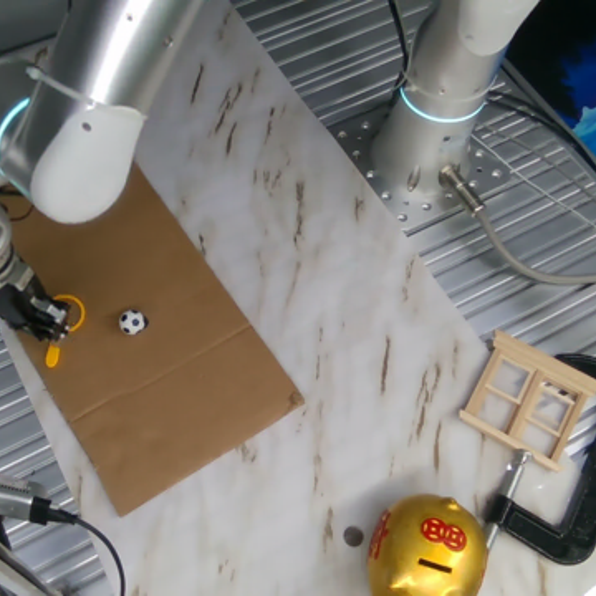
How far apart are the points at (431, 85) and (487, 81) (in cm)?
7.6
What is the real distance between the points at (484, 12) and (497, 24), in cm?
3.8
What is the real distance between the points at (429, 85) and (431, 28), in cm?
7.9
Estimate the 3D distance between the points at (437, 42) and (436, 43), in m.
0.004
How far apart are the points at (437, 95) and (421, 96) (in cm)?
2.7
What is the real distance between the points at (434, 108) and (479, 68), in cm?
8.7
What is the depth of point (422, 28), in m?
1.003
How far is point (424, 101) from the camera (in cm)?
106.0
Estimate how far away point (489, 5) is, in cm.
88.5
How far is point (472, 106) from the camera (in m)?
1.063
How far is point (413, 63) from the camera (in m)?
1.039
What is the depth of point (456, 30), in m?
0.941
